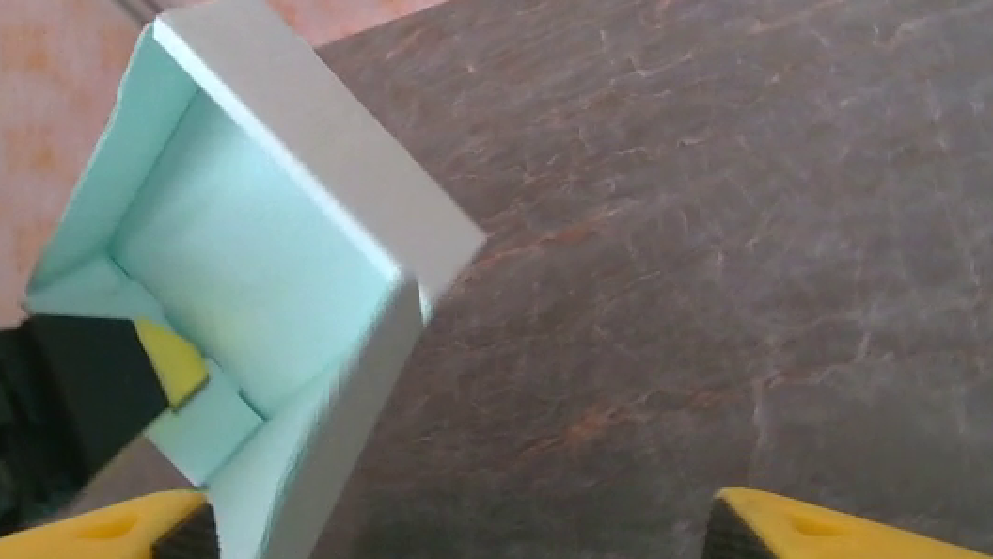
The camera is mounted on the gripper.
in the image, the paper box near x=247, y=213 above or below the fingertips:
Above
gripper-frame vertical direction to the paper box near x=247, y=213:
Down
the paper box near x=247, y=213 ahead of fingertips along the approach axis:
16.8 cm
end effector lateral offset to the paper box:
Left: 7.4 cm
